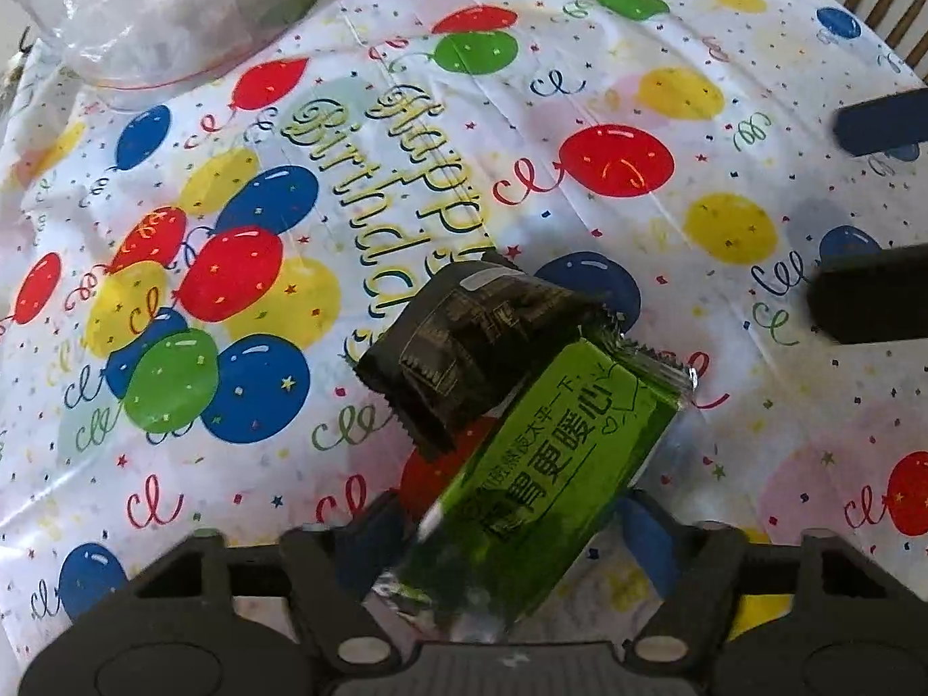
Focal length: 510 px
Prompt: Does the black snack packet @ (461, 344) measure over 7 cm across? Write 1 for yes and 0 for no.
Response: 0

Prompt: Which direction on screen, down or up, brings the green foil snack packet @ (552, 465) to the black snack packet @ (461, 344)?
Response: up

